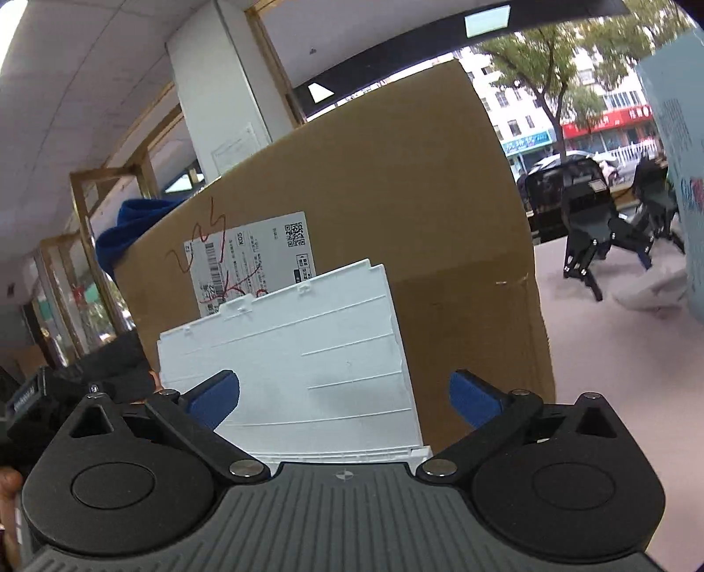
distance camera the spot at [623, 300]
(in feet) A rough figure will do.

1 ft

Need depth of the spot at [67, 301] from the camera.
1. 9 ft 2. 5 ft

1

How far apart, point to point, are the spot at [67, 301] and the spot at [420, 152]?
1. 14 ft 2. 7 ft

1

